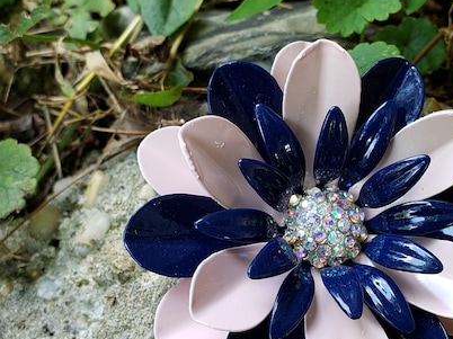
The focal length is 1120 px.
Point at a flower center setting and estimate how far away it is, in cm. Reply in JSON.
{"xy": [325, 226], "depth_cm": 20.3}
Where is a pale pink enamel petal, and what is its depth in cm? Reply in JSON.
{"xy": [320, 92], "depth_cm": 20.6}
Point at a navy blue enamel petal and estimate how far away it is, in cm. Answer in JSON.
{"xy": [171, 234], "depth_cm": 20.1}
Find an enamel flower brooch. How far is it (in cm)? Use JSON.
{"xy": [320, 232], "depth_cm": 20.3}
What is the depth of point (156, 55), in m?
0.248
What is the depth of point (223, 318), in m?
0.195
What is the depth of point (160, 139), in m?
0.206
